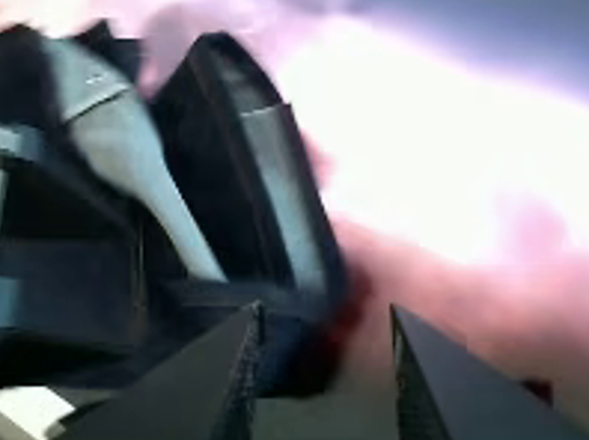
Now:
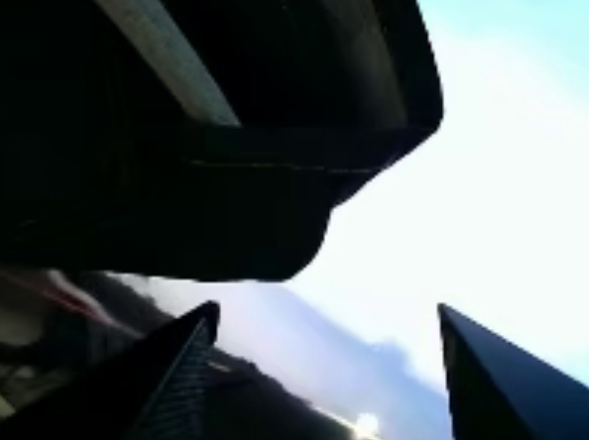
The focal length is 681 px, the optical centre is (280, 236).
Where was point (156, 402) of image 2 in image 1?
on the gripper
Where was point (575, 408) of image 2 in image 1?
on the gripper
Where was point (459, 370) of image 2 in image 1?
on the gripper
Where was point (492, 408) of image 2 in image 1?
on the gripper
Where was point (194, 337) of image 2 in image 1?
on the gripper
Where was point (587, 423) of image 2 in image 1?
on the gripper
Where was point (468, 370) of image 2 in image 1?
on the gripper
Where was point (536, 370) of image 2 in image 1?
on the gripper
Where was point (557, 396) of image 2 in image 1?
on the gripper
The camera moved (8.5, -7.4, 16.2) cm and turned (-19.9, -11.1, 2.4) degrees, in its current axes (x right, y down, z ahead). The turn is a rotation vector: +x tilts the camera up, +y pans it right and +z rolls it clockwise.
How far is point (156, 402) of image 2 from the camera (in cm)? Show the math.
Match in image 1: it moves with the camera, so can't triangulate
Depth by eye: about 13.1 cm
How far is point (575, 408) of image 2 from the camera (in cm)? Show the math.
Match in image 1: it moves with the camera, so can't triangulate
Depth by eye: about 11.6 cm
